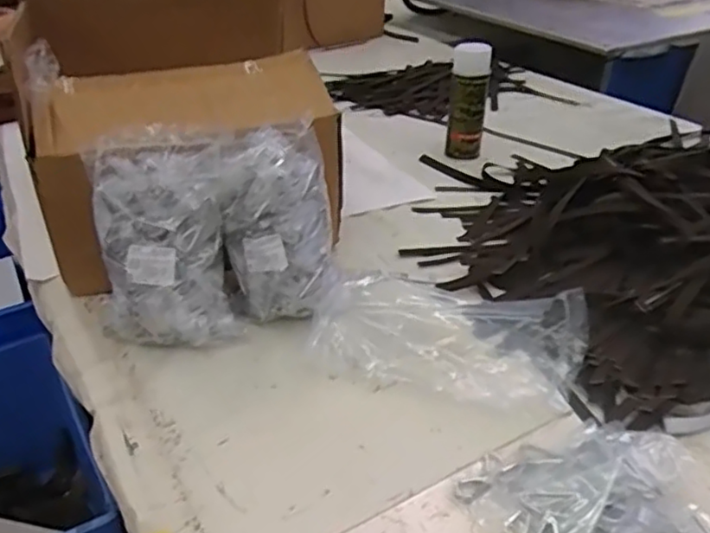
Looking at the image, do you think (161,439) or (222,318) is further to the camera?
(222,318)

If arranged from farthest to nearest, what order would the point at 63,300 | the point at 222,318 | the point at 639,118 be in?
the point at 639,118 > the point at 63,300 > the point at 222,318

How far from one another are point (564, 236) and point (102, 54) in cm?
72.0

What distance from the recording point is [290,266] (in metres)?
0.73

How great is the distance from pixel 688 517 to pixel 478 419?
192 millimetres

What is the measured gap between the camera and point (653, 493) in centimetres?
55.7

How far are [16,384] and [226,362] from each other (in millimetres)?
919

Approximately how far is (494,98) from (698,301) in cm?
86.2

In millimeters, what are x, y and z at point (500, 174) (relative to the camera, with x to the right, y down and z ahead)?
(249, -158, 1131)

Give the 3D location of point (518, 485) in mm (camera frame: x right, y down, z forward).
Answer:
(140, 188, 566)

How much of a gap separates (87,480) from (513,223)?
111.5cm

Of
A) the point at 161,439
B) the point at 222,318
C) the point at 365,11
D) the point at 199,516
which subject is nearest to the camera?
the point at 199,516

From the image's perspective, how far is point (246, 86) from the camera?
0.85m

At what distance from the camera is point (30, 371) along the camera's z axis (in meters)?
1.37

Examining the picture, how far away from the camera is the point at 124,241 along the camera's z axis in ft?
2.22

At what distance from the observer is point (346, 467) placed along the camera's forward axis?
0.60m

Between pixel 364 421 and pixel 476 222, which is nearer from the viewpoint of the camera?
pixel 364 421

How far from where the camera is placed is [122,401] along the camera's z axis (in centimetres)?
65.0

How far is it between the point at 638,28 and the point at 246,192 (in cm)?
131.2

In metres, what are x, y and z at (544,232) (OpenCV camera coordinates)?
(0.268, -0.048, 0.937)

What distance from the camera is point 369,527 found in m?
0.55

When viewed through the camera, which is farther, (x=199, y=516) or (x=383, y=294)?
(x=383, y=294)

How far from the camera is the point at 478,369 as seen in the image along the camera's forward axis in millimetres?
710
